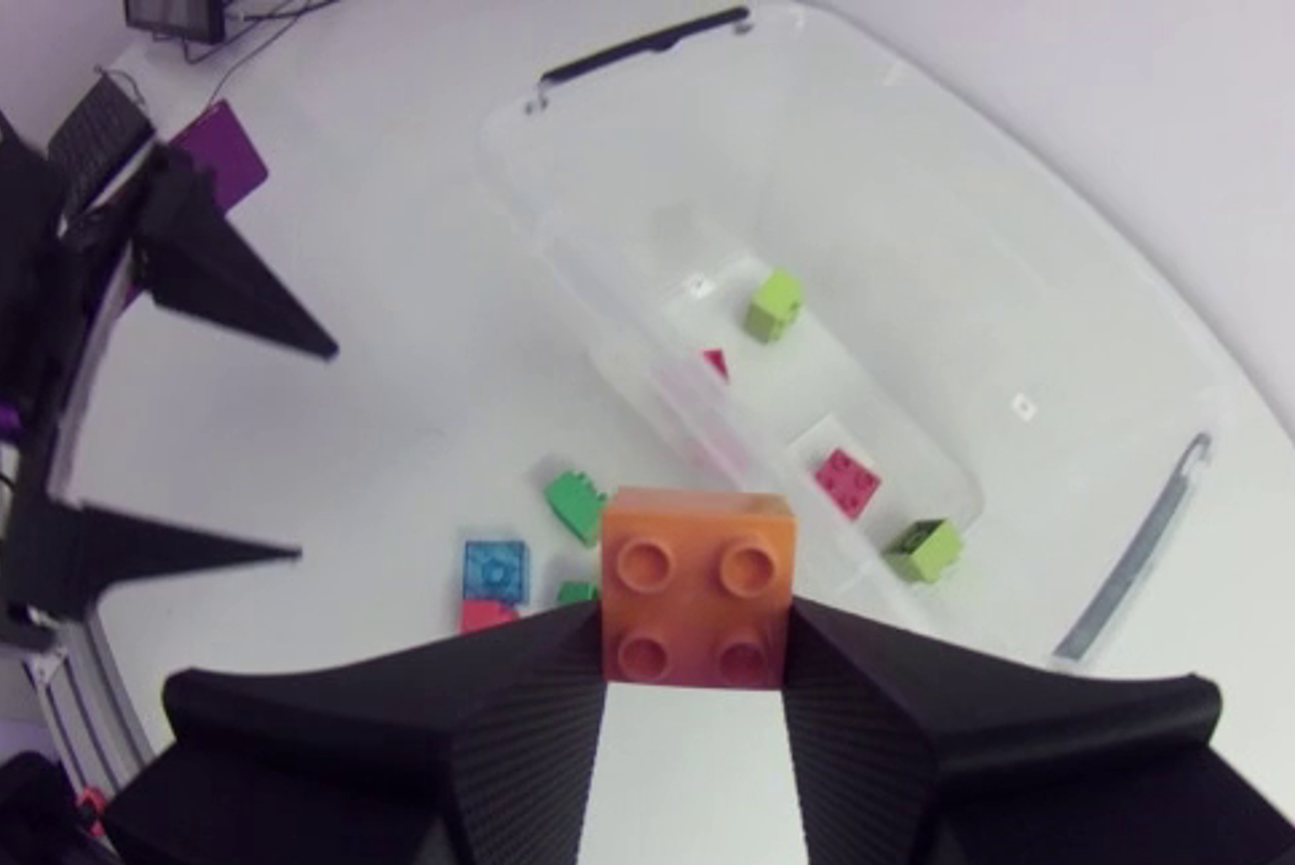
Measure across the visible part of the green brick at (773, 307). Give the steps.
True size ≈ 4.2 cm
Opposite edges: (755, 336), (793, 278)
Size in pixels = √((793 - 755)² + (336 - 278)²) = 69 px
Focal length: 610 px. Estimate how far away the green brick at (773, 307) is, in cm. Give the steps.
Distance from the camera = focal length · true size / size in pixels = 610 · 4.2 / 69 = 37.1 cm
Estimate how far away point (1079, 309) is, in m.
0.225
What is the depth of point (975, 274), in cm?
26.3
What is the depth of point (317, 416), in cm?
33.6
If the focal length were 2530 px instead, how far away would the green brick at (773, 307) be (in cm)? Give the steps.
Distance from the camera = focal length · true size / size in pixels = 2530 · 4.2 / 69 = 154.0 cm
